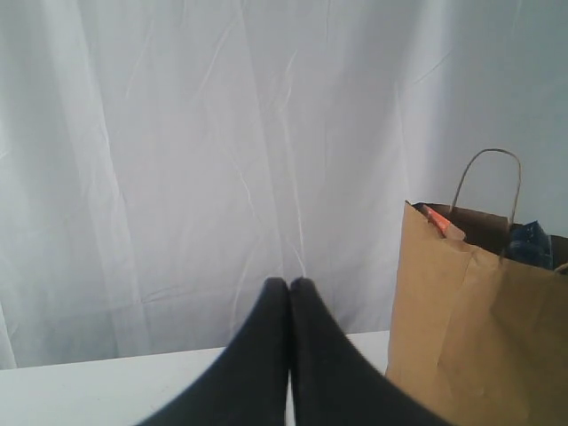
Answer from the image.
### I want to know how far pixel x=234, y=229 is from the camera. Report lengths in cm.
about 82 cm

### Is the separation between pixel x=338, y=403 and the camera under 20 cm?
yes

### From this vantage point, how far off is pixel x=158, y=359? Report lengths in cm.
about 72 cm

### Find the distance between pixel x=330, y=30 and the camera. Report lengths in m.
about 0.75 m

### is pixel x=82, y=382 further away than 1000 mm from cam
no

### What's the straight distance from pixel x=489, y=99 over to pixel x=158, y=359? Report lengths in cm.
about 72 cm

